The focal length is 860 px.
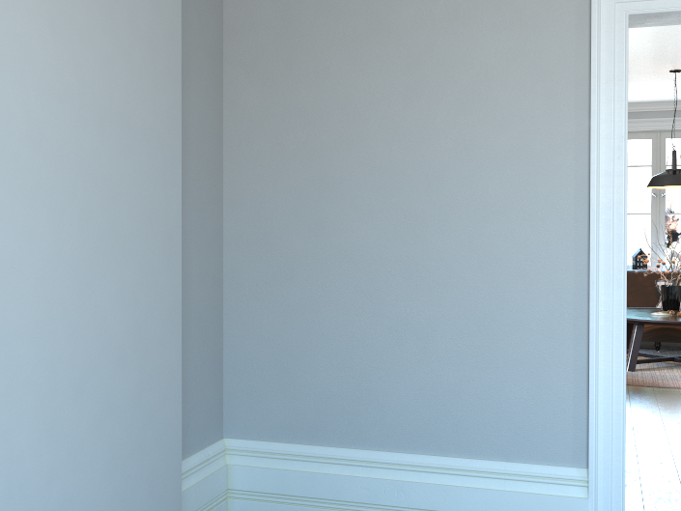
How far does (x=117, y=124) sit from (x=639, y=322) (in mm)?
6191

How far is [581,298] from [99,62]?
1978 mm

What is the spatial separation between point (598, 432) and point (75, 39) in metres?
2.32

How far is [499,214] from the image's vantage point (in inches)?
133

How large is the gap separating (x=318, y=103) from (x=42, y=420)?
1927 millimetres

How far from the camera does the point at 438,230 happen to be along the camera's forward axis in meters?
3.45

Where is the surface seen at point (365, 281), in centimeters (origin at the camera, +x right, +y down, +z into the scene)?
(10, 11, 354)

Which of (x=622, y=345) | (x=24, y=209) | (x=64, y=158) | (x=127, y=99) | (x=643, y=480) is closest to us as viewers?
(x=24, y=209)

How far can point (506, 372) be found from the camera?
3.38 meters

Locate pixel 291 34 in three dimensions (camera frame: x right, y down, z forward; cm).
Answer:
(-21, -94, 361)

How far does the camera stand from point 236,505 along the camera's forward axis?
3.70 metres

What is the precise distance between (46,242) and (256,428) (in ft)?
5.97

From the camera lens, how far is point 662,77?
27.2 feet

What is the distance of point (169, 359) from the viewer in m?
2.70

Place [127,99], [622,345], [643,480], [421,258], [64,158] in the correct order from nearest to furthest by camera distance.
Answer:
[64,158], [127,99], [622,345], [421,258], [643,480]

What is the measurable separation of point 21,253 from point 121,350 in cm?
52

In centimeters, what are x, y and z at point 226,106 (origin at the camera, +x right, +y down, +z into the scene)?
(-50, -65, 371)

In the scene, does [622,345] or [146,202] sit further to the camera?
[622,345]

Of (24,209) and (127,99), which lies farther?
(127,99)

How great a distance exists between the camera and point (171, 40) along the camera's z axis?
8.82ft

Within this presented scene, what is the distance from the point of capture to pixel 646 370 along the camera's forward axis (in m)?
7.72

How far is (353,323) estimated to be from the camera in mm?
3563
